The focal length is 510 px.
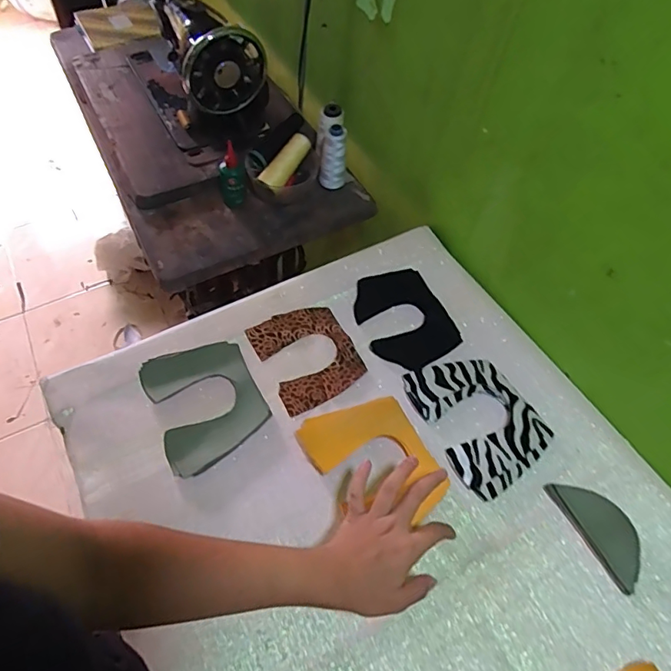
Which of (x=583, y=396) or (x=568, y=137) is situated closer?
(x=568, y=137)

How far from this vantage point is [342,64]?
35.47 inches

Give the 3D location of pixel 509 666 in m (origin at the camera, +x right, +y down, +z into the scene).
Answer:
(0.161, 0.310, 0.535)

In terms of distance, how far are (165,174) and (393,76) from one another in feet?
1.349

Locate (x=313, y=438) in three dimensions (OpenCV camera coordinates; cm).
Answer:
(-2.9, 12.0, 61.7)

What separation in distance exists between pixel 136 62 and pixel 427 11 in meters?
0.683

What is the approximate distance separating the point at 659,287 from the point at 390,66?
506 millimetres

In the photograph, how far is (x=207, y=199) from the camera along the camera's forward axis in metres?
0.845

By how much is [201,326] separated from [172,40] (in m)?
0.658

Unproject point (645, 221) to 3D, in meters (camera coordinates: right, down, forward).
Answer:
(0.303, -0.115, 0.528)

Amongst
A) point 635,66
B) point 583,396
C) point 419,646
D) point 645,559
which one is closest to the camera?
point 635,66

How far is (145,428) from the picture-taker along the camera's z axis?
622mm

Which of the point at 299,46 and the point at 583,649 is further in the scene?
the point at 299,46

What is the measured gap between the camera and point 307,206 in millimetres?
844

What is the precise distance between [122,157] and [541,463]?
2.666ft

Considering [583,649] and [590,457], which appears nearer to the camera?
[583,649]

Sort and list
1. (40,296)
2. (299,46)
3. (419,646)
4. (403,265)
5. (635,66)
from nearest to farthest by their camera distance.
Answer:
(635,66) → (419,646) → (403,265) → (299,46) → (40,296)

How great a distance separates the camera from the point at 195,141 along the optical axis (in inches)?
35.17

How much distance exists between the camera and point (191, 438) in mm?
608

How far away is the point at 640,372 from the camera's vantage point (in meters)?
0.616

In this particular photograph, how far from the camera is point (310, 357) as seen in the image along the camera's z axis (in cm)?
69.4

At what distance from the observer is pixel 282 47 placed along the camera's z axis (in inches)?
40.59

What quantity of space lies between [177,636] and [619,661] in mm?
424
